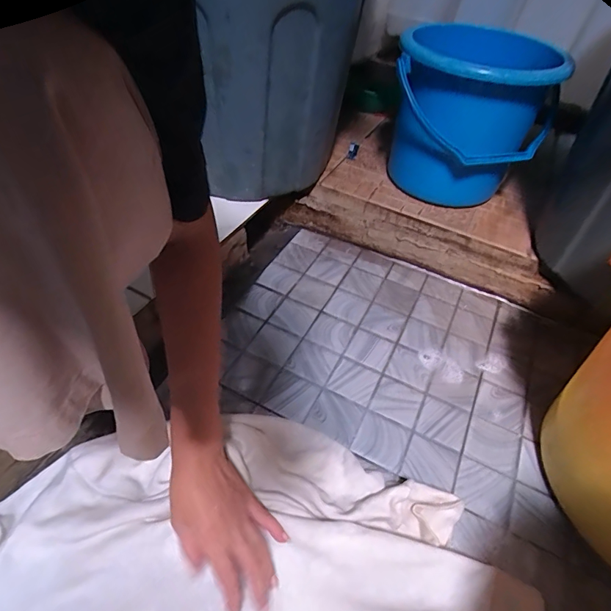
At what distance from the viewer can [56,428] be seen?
255 mm

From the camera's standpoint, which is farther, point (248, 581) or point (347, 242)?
point (347, 242)

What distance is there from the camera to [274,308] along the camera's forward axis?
0.695 metres

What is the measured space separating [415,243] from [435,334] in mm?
183

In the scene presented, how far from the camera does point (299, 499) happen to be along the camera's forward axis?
458mm

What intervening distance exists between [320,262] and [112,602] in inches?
22.16

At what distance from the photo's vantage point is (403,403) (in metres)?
0.579

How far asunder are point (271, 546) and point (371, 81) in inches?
39.05

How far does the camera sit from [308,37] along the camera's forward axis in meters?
0.572

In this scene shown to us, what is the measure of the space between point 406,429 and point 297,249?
0.396 metres

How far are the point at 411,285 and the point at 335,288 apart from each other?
14.3 cm

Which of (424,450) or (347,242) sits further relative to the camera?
(347,242)

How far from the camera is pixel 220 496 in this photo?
1.304 ft

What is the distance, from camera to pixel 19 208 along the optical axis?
17.0 cm

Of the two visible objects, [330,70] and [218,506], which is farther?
[330,70]

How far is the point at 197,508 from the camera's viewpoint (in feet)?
1.278

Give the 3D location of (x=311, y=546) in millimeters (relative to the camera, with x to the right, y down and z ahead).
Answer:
(6, 250, 427)

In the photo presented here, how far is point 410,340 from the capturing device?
2.152ft

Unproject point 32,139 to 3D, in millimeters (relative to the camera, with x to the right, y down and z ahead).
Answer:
(-108, -66, 163)

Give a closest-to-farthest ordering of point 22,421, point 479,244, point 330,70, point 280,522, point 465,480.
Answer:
point 22,421
point 280,522
point 465,480
point 330,70
point 479,244

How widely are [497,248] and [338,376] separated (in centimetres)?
36.3

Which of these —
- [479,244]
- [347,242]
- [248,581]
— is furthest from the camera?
[347,242]

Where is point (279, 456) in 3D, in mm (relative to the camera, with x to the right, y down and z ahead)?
(-31, 180, 491)
